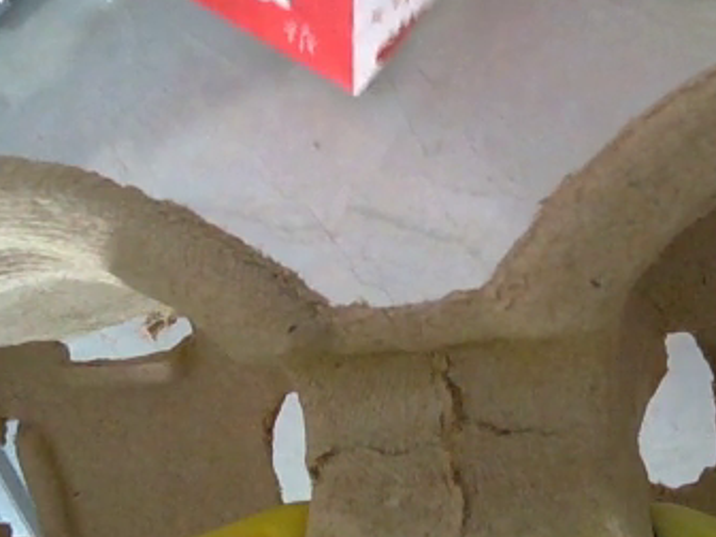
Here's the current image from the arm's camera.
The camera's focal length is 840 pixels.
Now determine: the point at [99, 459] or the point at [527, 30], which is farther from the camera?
point at [527, 30]
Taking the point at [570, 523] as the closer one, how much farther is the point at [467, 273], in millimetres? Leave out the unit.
353
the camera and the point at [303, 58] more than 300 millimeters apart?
yes
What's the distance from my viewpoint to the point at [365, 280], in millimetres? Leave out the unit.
437
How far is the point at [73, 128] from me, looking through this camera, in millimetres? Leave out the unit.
515
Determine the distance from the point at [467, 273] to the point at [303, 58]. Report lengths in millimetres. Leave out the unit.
143
